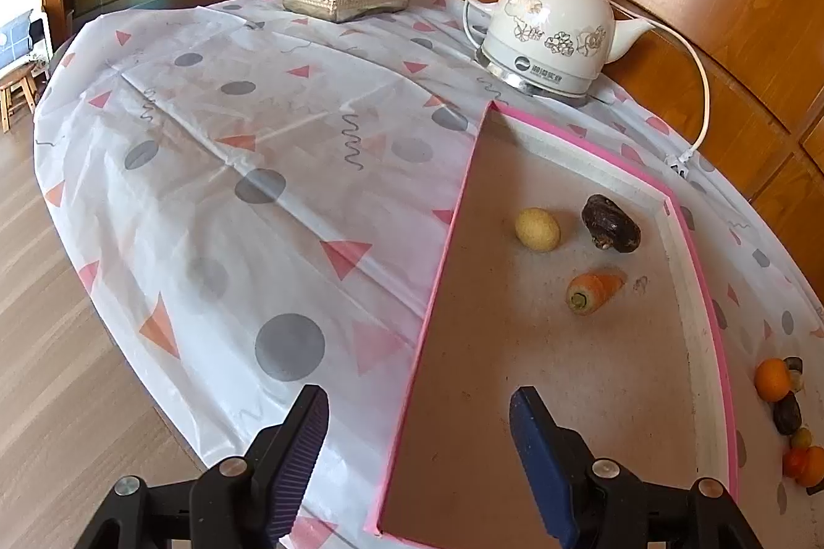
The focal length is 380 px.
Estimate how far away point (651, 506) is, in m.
0.06
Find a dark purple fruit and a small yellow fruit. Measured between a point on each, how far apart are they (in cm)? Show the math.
Dark purple fruit: pixel (611, 228), depth ≈ 21.6 cm
Small yellow fruit: pixel (538, 231), depth ≈ 20.3 cm
Gap across the image ≈ 5.5 cm
Depth gap = 21.6 - 20.3 = 1.3 cm
Total distance = √(gap across the image² + depth gap²) = √(5.5² + 1.3²) = 5.7 cm
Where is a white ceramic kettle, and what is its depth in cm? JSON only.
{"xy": [552, 31], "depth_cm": 31.5}
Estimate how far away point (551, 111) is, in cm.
35.3
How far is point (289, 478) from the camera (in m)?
0.08
